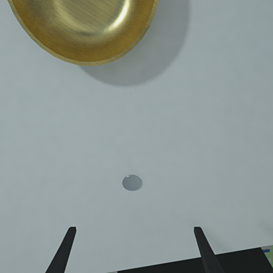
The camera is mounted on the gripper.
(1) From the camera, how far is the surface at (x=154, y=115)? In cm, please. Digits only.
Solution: 20.8
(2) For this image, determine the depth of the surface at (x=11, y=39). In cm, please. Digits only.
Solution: 17.8
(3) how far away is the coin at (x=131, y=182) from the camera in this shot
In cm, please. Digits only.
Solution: 24.3
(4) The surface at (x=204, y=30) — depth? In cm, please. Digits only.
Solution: 17.4
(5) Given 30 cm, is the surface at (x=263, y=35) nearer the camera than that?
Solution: Yes.
